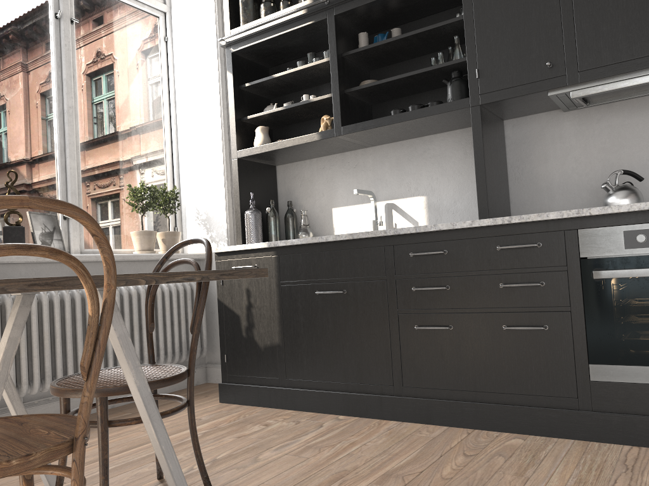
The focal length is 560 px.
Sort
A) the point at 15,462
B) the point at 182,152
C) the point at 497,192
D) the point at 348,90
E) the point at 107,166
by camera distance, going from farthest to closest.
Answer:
the point at 182,152 > the point at 107,166 > the point at 348,90 > the point at 497,192 > the point at 15,462

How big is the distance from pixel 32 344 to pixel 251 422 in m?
1.22

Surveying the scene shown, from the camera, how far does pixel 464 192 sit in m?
3.22

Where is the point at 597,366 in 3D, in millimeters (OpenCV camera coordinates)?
(1110, 484, 2287)

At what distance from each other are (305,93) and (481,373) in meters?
2.21

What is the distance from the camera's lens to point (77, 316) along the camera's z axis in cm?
315

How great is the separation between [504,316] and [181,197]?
2726 millimetres

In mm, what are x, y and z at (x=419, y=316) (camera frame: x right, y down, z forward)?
(458, 334, 2719)

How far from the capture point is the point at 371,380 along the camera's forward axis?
287cm

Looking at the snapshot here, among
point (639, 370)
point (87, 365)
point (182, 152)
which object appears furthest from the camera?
point (182, 152)

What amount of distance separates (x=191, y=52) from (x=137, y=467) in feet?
10.2

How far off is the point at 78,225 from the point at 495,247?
259 centimetres

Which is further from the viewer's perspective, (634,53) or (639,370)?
(634,53)

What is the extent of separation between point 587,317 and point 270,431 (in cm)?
153

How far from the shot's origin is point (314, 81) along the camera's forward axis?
367 cm

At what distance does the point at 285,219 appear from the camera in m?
3.76

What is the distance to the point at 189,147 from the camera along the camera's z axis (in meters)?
4.27

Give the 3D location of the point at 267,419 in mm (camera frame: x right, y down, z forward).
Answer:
(-301, 905, 2952)

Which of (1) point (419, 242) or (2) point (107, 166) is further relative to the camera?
(2) point (107, 166)

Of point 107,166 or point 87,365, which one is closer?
point 87,365

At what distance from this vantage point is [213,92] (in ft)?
13.6

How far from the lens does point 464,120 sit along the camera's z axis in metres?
3.04

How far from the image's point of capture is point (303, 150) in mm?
3525
